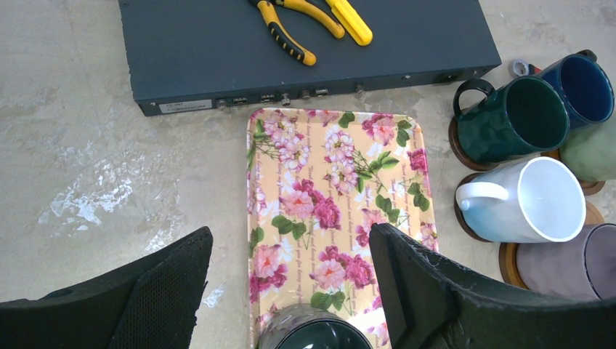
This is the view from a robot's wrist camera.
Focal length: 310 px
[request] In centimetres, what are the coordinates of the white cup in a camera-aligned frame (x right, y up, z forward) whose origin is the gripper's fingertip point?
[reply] (21.0, 0.0, 15.4)
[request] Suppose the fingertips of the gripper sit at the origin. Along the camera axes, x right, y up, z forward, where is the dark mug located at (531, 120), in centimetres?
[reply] (28.0, 9.6, 23.6)
